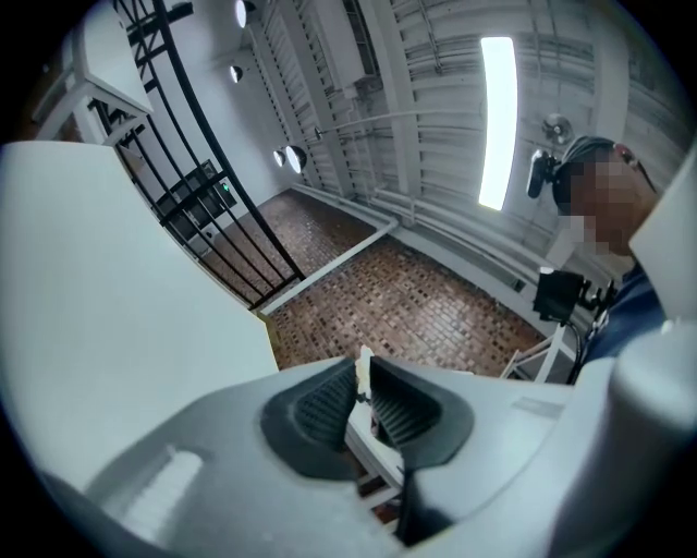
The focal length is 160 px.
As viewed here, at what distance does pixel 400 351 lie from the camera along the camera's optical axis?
4.149 ft

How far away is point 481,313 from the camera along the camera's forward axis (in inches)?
49.47

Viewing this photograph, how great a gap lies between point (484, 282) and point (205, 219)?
6583 mm

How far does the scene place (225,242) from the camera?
11.754 feet

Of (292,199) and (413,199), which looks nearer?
(413,199)

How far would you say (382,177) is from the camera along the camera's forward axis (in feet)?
7.54

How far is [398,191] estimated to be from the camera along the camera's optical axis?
88.30 inches

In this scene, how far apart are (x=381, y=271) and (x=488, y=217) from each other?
52.65 inches

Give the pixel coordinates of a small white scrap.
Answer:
(362,363)

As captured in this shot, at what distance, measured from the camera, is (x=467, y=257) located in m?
1.68

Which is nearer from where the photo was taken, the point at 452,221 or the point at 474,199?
the point at 474,199

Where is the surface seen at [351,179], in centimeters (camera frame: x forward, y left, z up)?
(306.9, 0.3, 198.4)

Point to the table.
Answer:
(99,306)

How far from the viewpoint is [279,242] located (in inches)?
63.22

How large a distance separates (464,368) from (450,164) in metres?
1.97

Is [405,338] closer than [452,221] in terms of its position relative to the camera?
Yes

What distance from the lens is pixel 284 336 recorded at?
1.60 meters

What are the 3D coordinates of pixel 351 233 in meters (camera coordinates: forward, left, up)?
(2.472, 0.002, 0.656)

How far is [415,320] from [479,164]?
1628 millimetres
